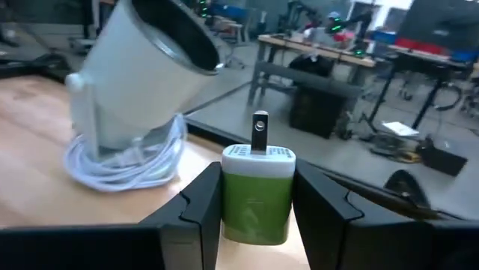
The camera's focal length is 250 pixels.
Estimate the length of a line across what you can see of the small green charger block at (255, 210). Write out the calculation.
Physical size ≈ 3.7 cm
Edges: (254, 243), (259, 154)
Size in pixels = sqrt((259 - 254)^2 + (243 - 154)^2) = 89 px
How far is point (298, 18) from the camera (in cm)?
384.0
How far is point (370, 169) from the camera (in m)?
2.23
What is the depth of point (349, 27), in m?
2.67
